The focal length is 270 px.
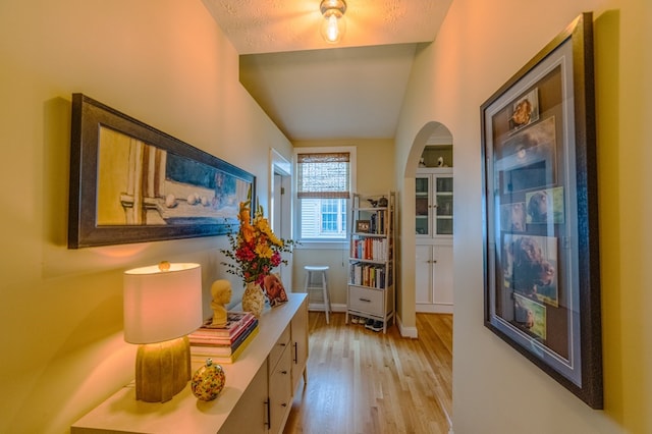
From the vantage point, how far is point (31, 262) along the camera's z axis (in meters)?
0.71

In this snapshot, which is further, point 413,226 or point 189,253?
point 413,226

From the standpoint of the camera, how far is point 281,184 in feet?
12.8

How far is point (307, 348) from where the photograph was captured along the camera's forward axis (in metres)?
2.23

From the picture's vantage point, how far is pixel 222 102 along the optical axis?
5.95 feet

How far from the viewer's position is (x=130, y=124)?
100cm

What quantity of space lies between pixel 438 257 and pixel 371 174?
1.54m

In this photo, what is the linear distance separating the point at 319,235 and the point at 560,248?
11.4 ft

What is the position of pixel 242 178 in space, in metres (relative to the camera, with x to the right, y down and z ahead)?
(-0.64, -0.29, 2.06)

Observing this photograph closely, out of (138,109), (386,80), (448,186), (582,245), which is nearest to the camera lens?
(582,245)

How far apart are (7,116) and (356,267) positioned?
10.7 feet

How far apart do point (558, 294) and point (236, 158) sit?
1978 millimetres

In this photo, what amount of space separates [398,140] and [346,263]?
1.88 m

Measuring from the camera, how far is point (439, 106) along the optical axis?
5.92 feet

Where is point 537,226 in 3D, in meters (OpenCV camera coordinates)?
(0.63, 0.03, 0.80)

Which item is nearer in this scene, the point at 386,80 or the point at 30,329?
the point at 30,329

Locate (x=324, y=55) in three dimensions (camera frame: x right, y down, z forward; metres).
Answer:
(-0.01, -1.51, 2.51)

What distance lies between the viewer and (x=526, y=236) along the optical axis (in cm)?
86

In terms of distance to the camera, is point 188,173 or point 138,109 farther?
point 188,173

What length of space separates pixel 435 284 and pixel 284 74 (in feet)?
11.0

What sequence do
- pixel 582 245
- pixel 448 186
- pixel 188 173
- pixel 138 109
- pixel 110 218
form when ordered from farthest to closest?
pixel 448 186 > pixel 188 173 > pixel 138 109 > pixel 110 218 > pixel 582 245

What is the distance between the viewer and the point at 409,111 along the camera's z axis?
2.79 meters

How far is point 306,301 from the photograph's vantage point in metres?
2.21
